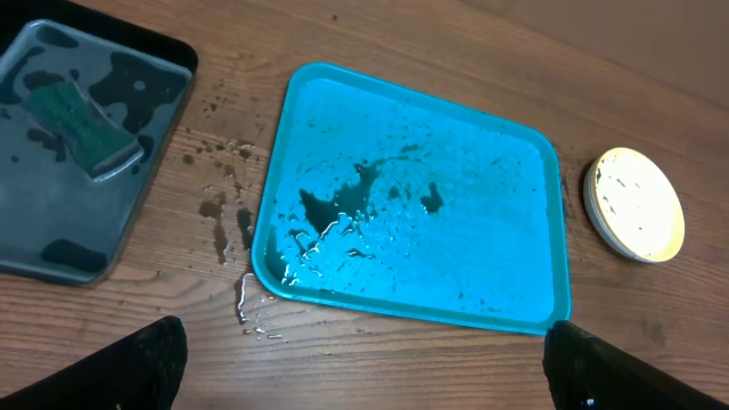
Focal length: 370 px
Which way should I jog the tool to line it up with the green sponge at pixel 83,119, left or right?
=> left
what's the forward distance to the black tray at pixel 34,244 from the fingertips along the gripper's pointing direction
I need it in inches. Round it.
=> Looks like 8 in.
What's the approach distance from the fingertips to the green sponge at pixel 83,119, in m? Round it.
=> 0.30 m forward.
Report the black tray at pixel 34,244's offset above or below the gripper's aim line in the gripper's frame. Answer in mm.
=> It's 104 mm down.
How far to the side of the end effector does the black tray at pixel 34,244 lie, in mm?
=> 298 mm to the left, roughly.
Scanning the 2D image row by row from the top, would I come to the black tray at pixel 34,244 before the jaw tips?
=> Yes.
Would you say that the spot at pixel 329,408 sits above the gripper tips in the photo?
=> No.
